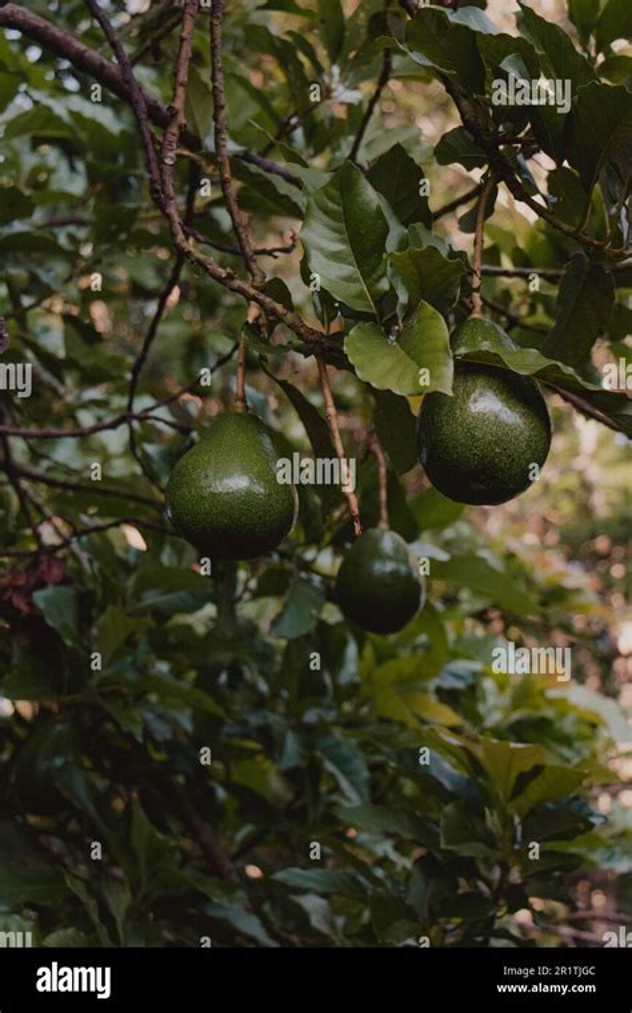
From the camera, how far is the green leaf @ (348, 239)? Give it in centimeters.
100.0 centimeters.
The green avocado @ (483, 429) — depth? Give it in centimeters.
95.4 centimeters.
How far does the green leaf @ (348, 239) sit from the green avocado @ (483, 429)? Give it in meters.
0.155 meters.
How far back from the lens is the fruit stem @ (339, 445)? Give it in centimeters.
90.8 centimeters.
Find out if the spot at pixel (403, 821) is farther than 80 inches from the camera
No.
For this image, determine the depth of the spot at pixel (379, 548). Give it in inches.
50.5 inches.
